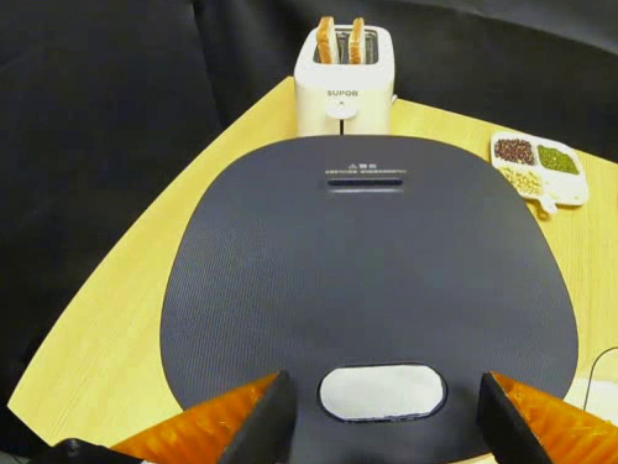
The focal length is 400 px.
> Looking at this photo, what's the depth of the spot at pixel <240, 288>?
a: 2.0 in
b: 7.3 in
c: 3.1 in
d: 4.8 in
b
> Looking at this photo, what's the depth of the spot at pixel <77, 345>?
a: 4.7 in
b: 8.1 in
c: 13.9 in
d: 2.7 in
c
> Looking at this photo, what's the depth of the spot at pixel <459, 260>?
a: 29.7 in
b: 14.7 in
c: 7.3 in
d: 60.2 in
c
